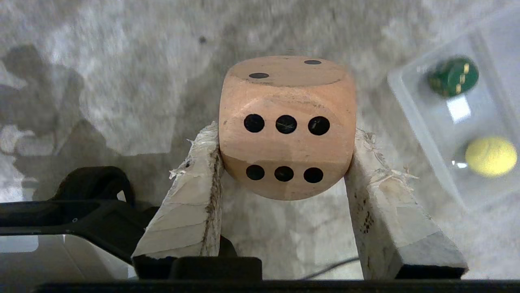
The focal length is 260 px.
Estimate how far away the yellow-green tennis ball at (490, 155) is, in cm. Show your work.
Physical size ≈ 6.8 cm
Endpoints: (488, 137), (494, 177)
Size in the image = √((494 - 488)² + (177 - 137)²) = 40 px
Distance from the camera = focal length × physical size / size in the image = 260 × 6.8 / 40 = 44.2 cm
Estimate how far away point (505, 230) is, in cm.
47.1
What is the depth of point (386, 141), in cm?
45.3
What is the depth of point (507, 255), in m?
0.484
